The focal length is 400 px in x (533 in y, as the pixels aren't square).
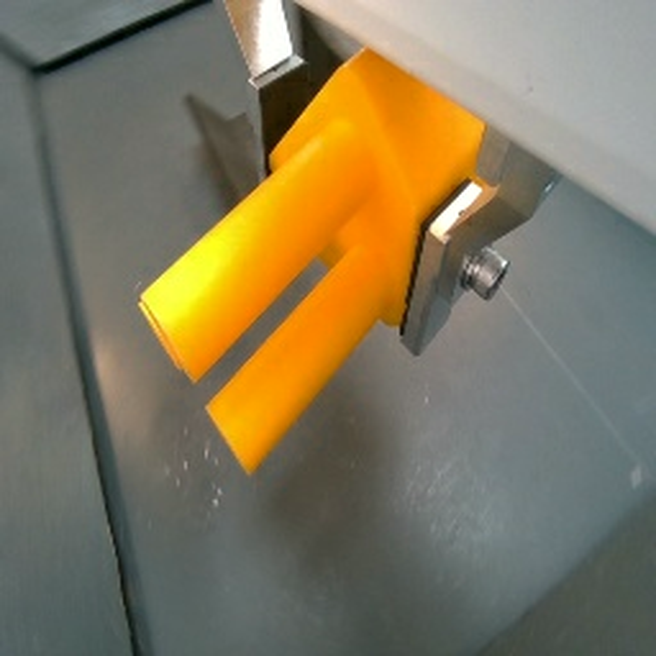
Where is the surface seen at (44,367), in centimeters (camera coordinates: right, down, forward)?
(-15.8, 1.6, 22.8)

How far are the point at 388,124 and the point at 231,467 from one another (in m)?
0.17

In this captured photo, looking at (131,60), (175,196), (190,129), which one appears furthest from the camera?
(131,60)

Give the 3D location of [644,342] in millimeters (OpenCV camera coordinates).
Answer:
(190, 5, 233)

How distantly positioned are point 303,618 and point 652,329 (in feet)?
0.77

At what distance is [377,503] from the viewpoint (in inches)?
8.14

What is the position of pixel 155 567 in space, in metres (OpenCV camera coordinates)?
(-0.084, 0.090, 0.202)

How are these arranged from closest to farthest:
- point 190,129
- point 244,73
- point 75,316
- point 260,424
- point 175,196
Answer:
point 260,424
point 75,316
point 175,196
point 190,129
point 244,73

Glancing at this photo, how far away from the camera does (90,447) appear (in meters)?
0.22

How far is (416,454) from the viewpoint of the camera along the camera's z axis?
21.6cm

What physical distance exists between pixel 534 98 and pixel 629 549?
0.18 m

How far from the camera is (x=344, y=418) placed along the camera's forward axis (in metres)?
0.23

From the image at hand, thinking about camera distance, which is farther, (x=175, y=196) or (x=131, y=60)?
(x=131, y=60)

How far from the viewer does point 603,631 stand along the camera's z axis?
6.12 inches

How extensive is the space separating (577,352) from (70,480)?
0.931 feet

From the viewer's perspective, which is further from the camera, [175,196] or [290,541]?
[175,196]

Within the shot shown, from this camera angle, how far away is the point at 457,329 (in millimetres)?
245

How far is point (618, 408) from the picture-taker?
21.8 centimetres

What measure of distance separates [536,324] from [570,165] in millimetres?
205

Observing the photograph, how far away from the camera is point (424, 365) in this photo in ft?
0.78

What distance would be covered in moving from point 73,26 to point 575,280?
479 millimetres

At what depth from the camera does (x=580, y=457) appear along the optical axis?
209 mm

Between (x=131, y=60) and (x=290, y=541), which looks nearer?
(x=290, y=541)
